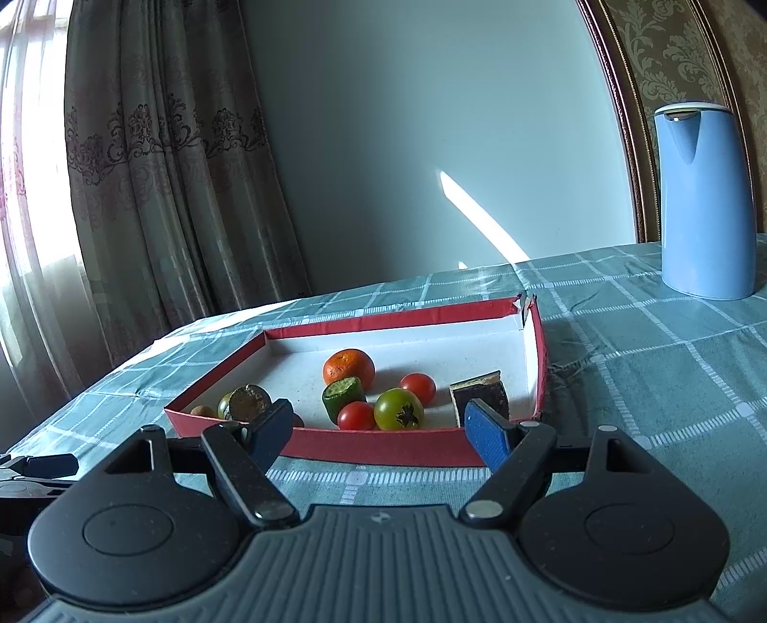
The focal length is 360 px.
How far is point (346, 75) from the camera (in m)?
1.053
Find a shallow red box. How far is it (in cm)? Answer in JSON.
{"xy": [384, 448], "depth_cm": 20.5}
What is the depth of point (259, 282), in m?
1.296
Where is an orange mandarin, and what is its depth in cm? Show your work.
Pixel: (349, 368)
Edges: (323, 364), (375, 372)
Span in the image = sqrt((375 - 323)^2 + (372 - 364)^2) = 53 px
Actual span: about 4.5 cm
Depth = focal length * actual span / span in the image = 360 * 4.5 / 53 = 30.6 cm
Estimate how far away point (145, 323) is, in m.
0.921
